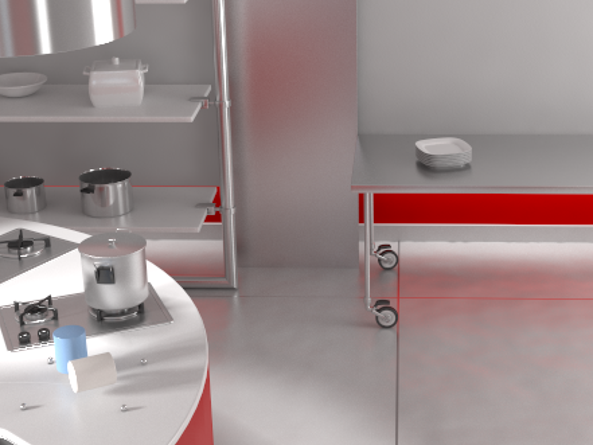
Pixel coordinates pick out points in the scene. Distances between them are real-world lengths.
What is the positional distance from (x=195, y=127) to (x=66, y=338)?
111 inches

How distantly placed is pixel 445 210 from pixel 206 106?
1.47 metres

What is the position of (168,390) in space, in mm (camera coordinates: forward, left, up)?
(2997, 318, -419)

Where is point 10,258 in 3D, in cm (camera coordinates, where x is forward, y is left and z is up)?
(380, 90, -11)

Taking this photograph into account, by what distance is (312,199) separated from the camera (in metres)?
5.74

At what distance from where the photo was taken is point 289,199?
18.9ft

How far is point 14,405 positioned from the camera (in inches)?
116

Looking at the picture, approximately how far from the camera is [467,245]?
608 cm

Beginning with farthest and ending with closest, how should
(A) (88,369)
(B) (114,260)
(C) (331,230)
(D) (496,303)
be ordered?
(C) (331,230), (D) (496,303), (B) (114,260), (A) (88,369)

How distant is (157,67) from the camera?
5.64 m

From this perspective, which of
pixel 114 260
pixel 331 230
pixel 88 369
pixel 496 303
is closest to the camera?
pixel 88 369

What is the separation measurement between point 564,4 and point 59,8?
2974 millimetres

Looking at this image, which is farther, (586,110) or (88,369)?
(586,110)

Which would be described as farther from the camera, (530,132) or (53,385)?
(530,132)

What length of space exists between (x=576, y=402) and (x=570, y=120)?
5.06 feet

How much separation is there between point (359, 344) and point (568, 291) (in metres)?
1.11

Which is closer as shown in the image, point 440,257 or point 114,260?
point 114,260

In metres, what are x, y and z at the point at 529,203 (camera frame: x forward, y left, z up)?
(6.04, -1.19, 0.10)

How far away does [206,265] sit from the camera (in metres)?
5.94

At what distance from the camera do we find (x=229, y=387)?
188 inches

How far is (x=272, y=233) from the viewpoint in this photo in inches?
229

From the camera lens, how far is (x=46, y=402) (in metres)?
2.96

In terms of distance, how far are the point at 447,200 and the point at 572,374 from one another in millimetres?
1509
